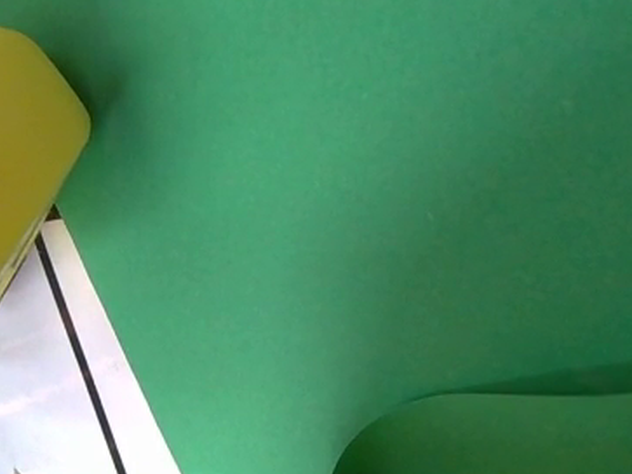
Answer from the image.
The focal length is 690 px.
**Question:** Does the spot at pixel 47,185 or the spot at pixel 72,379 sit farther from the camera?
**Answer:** the spot at pixel 72,379

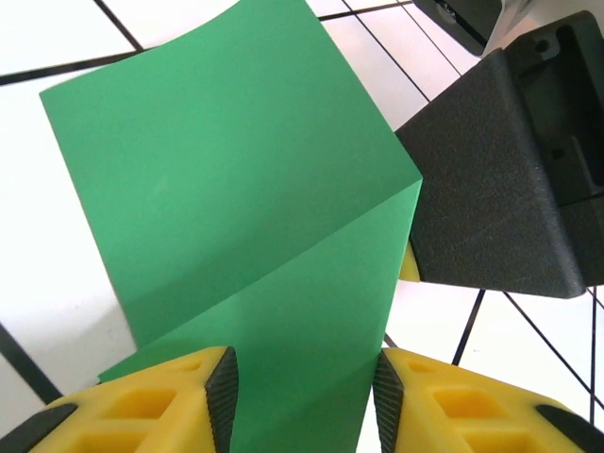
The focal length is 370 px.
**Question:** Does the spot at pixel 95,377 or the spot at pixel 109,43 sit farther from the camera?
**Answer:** the spot at pixel 109,43

